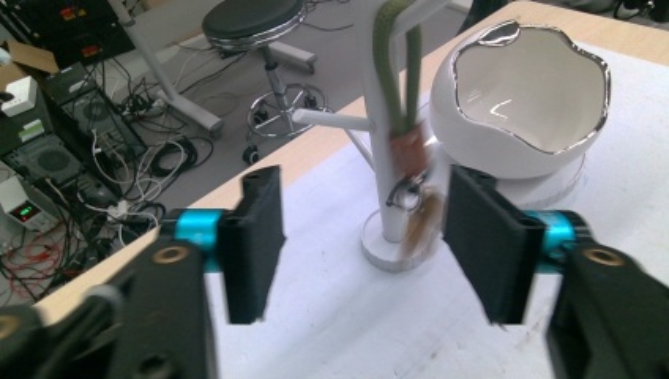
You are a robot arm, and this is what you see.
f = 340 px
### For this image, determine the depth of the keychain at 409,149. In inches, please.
~7.6 inches

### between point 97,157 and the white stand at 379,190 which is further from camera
Point 97,157

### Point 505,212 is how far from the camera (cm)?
~8.1 centimeters

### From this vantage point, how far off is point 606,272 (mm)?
~65 millimeters

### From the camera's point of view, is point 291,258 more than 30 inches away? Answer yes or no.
No

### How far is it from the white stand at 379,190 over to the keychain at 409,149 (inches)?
~2.0 inches

